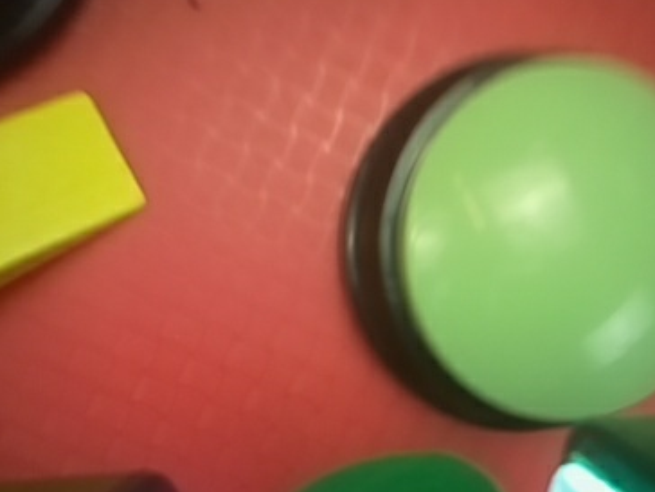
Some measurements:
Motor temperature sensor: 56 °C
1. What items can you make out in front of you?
A green dome button, a yellow block, and some partly visible dark and green objects
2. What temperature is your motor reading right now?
56 °C
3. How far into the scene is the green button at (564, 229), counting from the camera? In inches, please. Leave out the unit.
4.3
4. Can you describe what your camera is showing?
I see a close-up of a red textured surface with a big light green dome on a black base, a yellow block, and parts of a few other objects at the edges.
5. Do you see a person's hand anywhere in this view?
No, there is no hand in view.
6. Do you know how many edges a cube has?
12 edges
